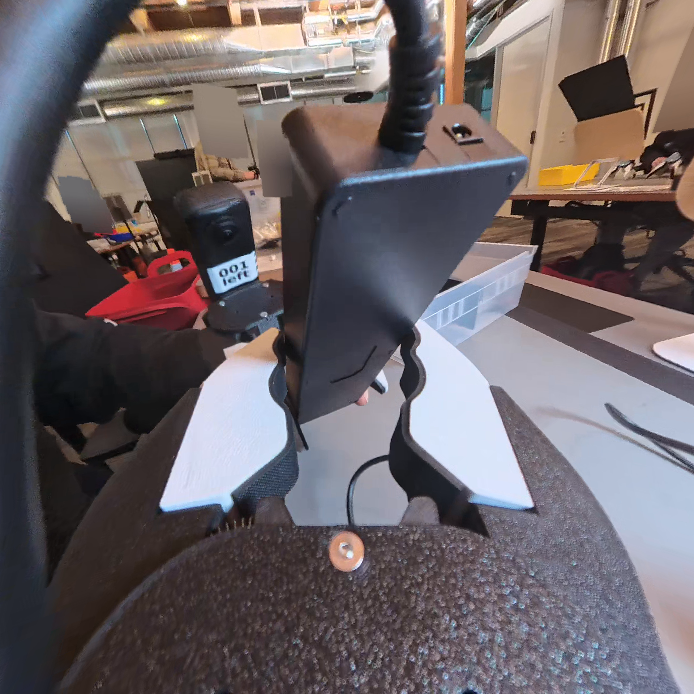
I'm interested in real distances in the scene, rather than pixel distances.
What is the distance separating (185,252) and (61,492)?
103.7cm

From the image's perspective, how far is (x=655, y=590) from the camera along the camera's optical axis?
17.1 centimetres

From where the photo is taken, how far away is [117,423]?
449mm

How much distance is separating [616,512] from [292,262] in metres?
0.286

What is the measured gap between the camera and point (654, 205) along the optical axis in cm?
129.2

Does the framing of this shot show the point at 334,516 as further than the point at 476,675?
Yes

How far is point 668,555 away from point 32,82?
12.88 inches

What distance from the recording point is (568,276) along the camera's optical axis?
1868 mm

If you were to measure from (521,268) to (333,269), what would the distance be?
486 millimetres

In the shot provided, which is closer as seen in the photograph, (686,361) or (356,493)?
(356,493)

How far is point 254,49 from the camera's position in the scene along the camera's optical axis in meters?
4.236

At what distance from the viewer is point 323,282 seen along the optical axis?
2.65 inches

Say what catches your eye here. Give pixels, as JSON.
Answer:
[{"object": "clear plastic tray", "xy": [484, 285]}]

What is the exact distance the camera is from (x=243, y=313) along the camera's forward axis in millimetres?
224

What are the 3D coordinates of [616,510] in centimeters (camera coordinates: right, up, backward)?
(19.5, -11.9, -21.1)

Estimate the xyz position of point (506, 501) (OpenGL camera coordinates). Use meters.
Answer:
(0.033, -0.032, -0.061)

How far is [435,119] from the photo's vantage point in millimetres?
60

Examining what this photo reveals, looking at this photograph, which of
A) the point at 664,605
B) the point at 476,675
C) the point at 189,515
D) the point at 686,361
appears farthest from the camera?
the point at 686,361
